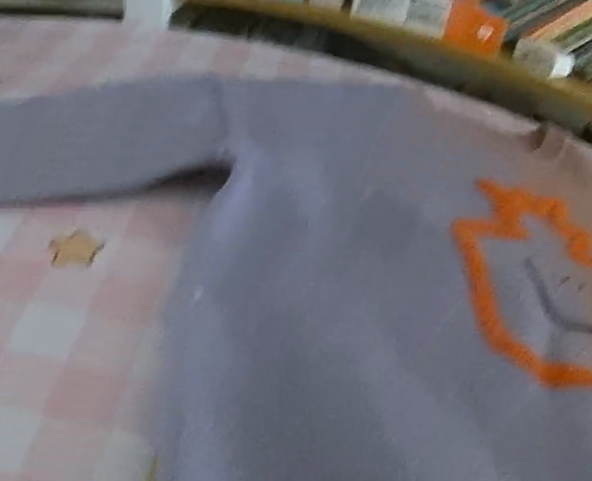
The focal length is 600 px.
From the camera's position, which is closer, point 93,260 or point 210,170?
point 93,260

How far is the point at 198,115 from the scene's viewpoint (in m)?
0.388

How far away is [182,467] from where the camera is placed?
182mm

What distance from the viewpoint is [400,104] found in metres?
0.455

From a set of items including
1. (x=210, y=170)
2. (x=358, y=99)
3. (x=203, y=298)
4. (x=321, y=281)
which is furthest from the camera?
(x=358, y=99)

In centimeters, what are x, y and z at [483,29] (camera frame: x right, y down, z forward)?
(18.4, -20.9, 53.9)

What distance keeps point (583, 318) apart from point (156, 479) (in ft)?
0.776

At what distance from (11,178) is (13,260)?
0.073 meters

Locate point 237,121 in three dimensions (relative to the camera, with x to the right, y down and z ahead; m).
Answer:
(-0.035, -0.076, 0.378)

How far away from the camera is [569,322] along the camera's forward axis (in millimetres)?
291

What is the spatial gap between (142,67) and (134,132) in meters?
0.118

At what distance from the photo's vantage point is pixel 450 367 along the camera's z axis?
242 millimetres

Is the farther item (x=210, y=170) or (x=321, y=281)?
(x=210, y=170)

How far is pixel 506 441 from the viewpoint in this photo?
0.218 meters

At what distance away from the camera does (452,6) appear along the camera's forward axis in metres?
0.531

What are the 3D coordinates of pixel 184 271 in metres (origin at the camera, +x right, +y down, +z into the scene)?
(-0.048, 0.013, 0.256)

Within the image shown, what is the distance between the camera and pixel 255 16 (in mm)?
643

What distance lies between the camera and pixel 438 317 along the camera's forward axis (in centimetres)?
26.6

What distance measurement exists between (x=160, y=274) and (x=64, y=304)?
46 millimetres

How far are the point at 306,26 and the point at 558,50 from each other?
0.929 feet

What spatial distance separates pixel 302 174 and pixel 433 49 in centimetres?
29.1

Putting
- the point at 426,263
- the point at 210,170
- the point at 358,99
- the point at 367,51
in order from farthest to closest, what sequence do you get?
1. the point at 367,51
2. the point at 358,99
3. the point at 210,170
4. the point at 426,263
